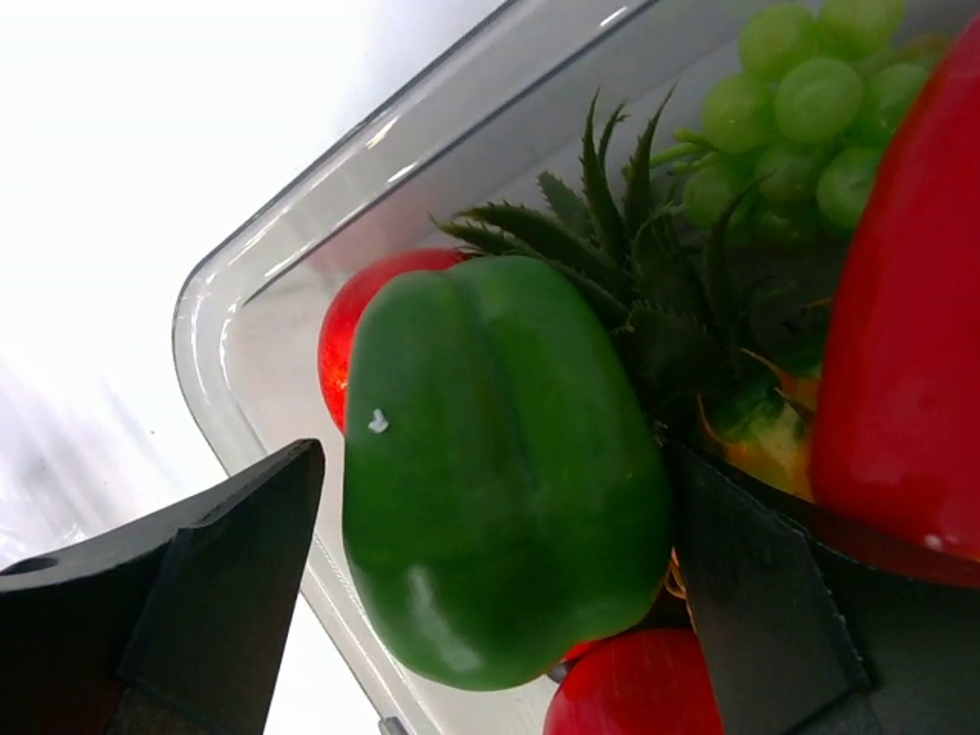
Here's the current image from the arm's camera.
width check, the green pepper vs 20 cm: is it wider
Format: JSON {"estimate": false}
Which one is closer up, the red round fruit at 348,305 or the green pepper? Format: JSON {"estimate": "green pepper"}
